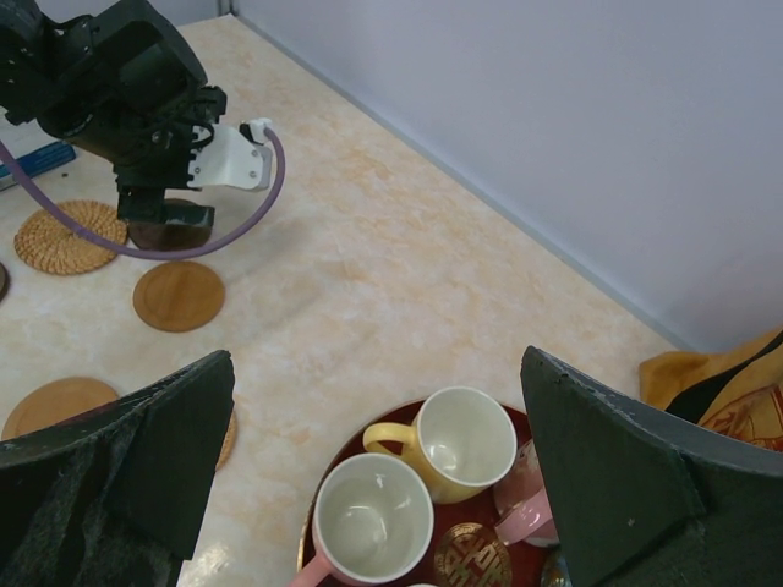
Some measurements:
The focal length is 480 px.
1. In the camera image, which side of the pink mug at (512,489), right or left, is the one nearer the gripper?
A. right
B. left
B
2. If the pink mug at (512,489) were pushed sideways toward the image's nearest edge, would it go right or left?
A. left
B. right
B
3. Were the pale yellow handled mug at (458,443) moved across to the gripper's other side, would it appear left of the gripper in the image?
A. no
B. yes
B
